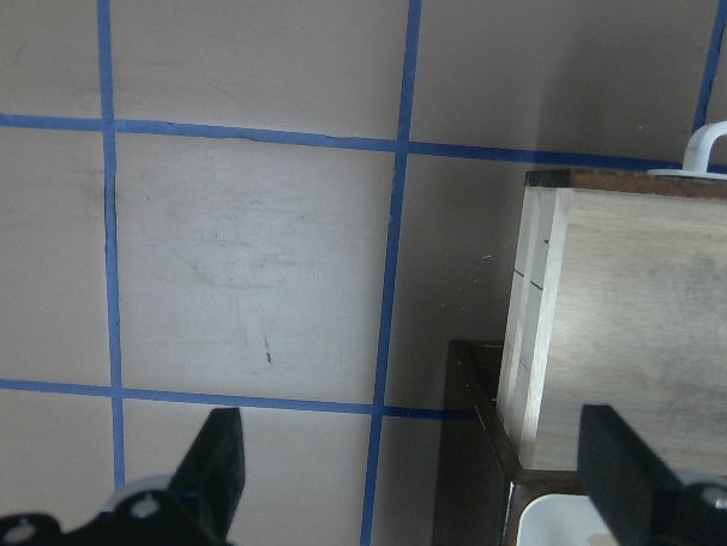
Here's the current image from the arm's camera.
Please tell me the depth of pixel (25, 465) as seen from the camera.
I'd say 53.5 cm.

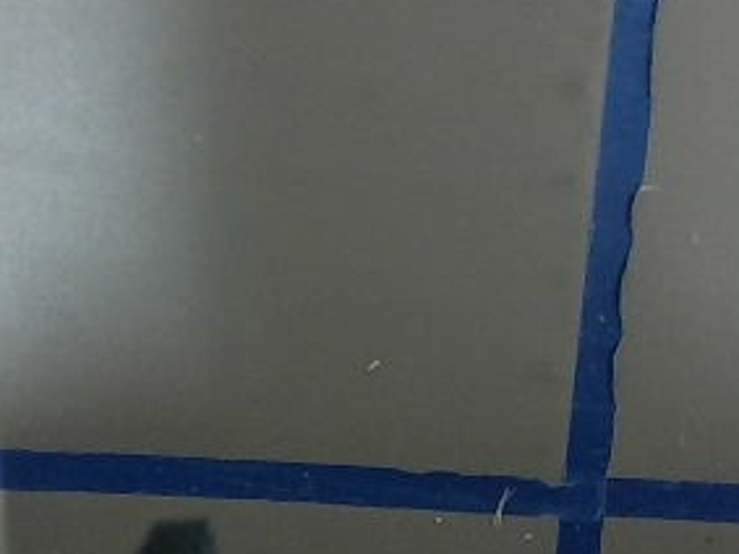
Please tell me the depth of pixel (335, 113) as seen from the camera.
I'd say 24.8 cm.

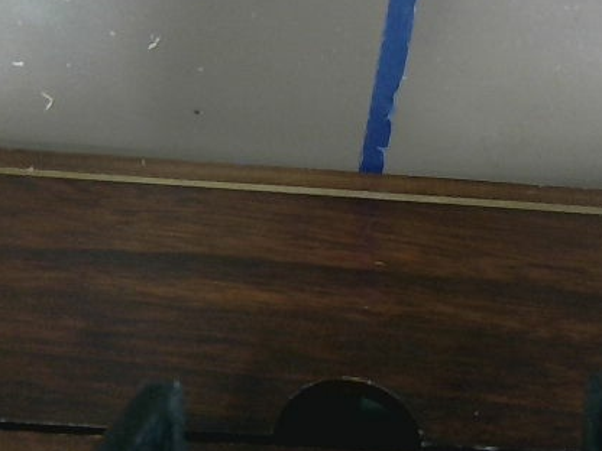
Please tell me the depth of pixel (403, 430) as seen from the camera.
I'd say 18.8 cm.

